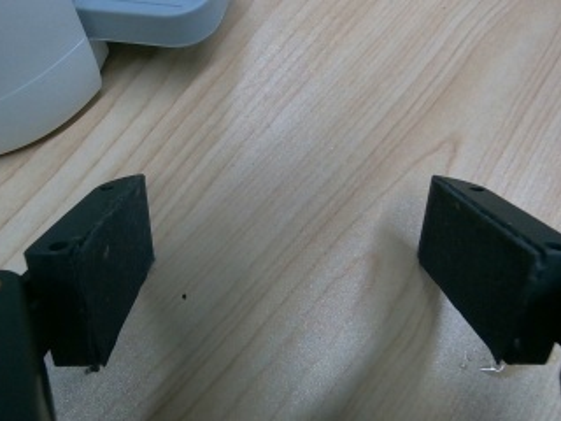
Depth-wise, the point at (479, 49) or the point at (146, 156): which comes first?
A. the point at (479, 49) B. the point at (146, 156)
B
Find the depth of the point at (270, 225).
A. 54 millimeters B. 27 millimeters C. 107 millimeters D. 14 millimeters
C
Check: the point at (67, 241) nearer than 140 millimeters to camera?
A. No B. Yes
B
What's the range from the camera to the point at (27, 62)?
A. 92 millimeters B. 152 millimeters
A
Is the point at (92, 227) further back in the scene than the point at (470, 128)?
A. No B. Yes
A
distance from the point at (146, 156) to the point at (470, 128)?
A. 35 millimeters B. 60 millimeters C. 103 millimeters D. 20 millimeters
C
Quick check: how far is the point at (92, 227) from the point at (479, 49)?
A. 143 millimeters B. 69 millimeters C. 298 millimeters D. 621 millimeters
A
